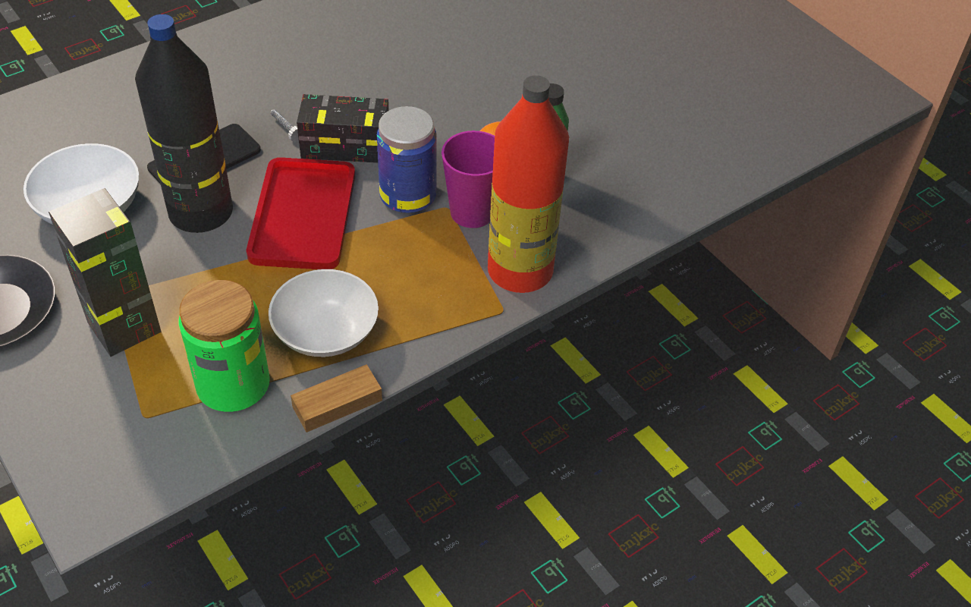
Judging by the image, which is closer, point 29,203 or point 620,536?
point 29,203

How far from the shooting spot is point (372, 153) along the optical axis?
1.67 m

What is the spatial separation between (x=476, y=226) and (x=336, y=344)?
0.27 metres

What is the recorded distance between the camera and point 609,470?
2114 millimetres

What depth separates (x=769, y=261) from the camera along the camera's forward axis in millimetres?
2319

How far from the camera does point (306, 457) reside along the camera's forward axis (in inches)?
83.03

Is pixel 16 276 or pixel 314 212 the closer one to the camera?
pixel 16 276

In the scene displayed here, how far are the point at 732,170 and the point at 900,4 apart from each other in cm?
38.8

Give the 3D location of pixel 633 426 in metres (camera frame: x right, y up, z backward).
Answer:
(0.276, -0.229, -2.177)

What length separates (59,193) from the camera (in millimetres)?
1607

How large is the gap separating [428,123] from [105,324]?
0.48m

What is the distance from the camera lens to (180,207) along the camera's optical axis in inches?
60.87

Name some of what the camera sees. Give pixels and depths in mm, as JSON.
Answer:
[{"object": "tray", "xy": [302, 214], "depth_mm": 1602}, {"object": "bottle", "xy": [183, 130], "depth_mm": 1444}]

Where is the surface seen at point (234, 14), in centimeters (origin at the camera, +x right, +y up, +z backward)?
(-40.6, 46.7, -189.3)

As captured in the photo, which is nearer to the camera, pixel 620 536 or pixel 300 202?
pixel 300 202

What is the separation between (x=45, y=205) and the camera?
1581mm

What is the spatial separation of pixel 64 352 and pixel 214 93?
509 mm

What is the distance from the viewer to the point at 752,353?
2299mm
